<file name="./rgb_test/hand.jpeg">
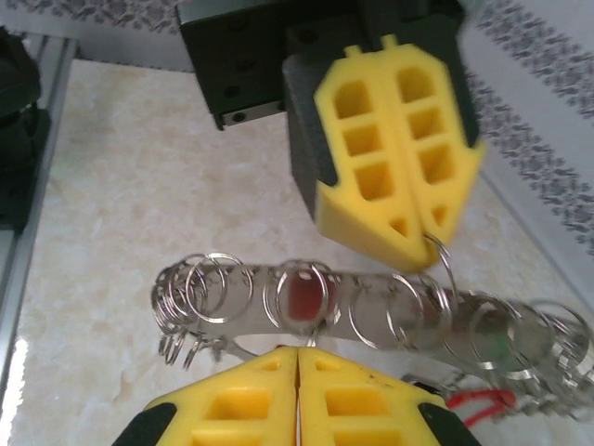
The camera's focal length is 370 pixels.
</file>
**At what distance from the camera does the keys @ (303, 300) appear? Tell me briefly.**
It's about 0.115 m away.

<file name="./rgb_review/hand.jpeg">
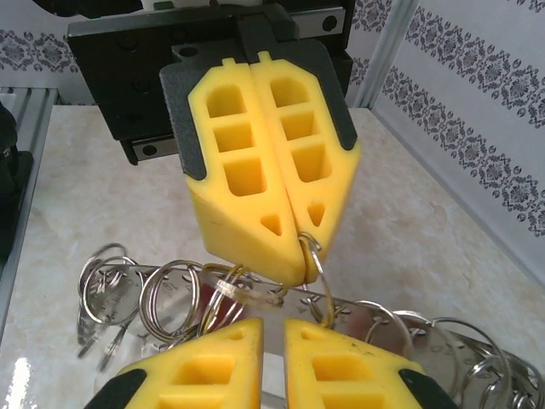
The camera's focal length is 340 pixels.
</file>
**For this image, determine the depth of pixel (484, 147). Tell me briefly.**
It's roughly 0.625 m from the lens.

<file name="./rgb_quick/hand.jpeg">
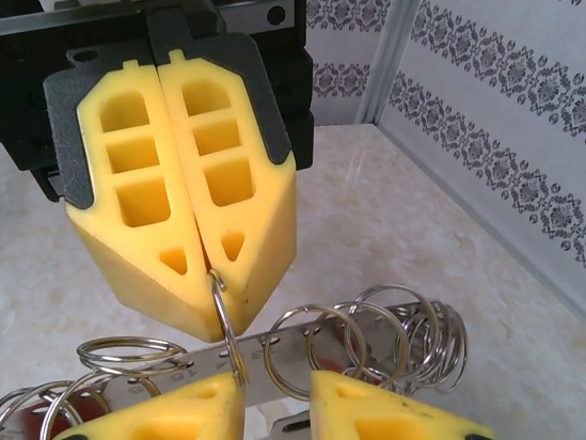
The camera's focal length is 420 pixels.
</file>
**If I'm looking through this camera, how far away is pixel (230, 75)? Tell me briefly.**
0.102 m or so.

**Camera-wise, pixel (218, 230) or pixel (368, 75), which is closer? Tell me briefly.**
Pixel (218, 230).

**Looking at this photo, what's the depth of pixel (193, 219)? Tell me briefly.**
0.087 m from the camera.

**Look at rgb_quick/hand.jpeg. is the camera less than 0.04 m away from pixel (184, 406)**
No.

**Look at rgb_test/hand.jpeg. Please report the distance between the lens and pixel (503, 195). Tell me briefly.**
Looks like 0.680 m.

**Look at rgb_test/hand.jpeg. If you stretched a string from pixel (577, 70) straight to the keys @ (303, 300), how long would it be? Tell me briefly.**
It's about 0.701 m.

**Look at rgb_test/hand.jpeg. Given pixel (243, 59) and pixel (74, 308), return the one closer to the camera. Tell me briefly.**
Pixel (243, 59) is in front.

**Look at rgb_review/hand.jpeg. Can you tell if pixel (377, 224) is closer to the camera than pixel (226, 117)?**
No.

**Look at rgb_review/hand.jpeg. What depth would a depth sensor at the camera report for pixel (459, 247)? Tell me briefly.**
Approximately 0.550 m.

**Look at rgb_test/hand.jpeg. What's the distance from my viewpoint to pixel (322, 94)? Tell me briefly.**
0.100 m or so.

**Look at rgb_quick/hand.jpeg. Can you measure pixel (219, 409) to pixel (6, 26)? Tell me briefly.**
About 0.109 m, straight-line.

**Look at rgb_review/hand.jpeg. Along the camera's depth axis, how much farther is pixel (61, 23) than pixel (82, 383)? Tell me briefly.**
Just about 0.271 m.

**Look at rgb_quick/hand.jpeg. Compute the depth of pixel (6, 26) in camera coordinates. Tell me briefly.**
Estimated at 0.106 m.

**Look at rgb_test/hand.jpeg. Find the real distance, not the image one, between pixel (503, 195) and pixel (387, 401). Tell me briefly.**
Looks like 0.723 m.

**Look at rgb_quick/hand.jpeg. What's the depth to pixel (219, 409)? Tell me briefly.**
Its depth is about 0.071 m.

